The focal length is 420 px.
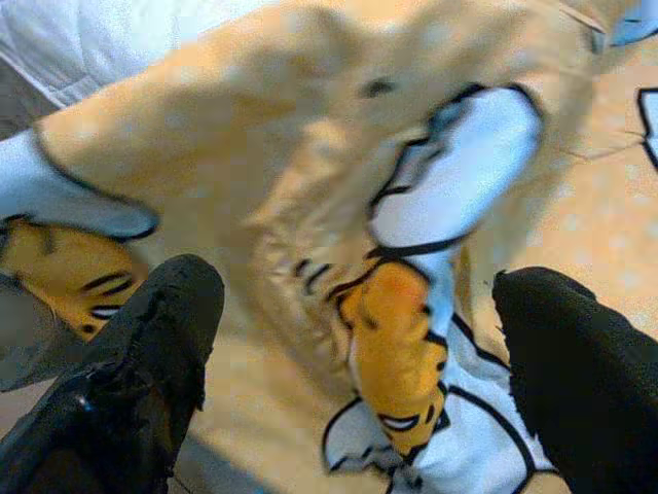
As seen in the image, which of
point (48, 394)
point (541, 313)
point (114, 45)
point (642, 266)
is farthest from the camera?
point (114, 45)

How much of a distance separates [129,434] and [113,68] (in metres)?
0.421

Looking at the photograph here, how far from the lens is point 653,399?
0.058m

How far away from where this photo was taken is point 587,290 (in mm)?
83

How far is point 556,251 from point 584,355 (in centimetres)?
21.5

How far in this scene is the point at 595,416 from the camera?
6.8 centimetres

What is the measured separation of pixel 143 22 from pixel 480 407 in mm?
420

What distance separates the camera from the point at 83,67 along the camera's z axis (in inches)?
16.12

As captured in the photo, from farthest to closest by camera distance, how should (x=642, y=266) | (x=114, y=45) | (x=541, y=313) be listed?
(x=114, y=45), (x=642, y=266), (x=541, y=313)

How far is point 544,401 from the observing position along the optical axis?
83 mm

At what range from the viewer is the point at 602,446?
0.219 feet

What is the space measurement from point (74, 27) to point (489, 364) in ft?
1.570

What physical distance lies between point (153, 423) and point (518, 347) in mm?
75

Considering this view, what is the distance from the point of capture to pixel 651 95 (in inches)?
12.11

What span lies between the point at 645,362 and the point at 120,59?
44.8 cm

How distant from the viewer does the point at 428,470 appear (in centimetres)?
26.0

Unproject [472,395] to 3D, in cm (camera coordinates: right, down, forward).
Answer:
(9.2, 9.8, 26.6)

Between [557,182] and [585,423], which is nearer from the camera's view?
[585,423]

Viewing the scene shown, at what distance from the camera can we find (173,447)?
2.74 inches

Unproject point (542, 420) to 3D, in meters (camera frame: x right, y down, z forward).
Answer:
(0.043, 0.036, 0.084)

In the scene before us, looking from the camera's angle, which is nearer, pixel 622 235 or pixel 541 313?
pixel 541 313

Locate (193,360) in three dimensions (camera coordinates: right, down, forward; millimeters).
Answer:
(-26, 23, 80)

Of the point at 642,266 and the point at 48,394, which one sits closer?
the point at 48,394
